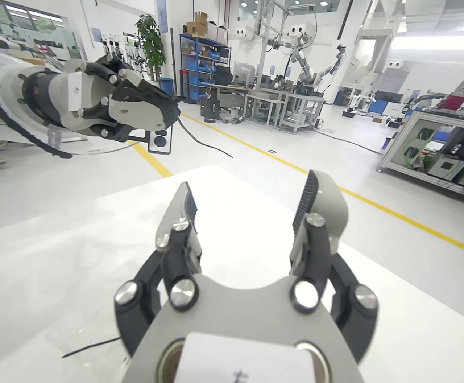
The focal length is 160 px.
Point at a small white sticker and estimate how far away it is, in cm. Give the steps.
Pixel: (74, 79)
Edge pixels: (75, 72), (75, 110)
Size in the image = 110 - 72 = 38 px
True size ≈ 3.9 cm
Distance = focal length * true size / size in the image = 160 * 3.9 / 38 = 16.4 cm
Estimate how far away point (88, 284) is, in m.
0.254
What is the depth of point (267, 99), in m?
3.642
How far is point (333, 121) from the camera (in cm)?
510.8
